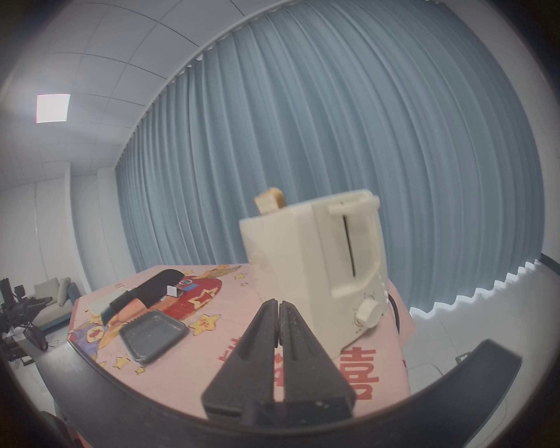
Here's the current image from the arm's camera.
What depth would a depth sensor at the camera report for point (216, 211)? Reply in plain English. That's 121.1 cm.
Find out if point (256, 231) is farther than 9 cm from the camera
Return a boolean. true
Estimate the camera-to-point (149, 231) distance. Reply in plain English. It's roughly 181.1 cm from the lens.
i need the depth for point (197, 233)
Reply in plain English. That's 132.1 cm.
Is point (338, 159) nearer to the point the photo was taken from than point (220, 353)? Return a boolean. false
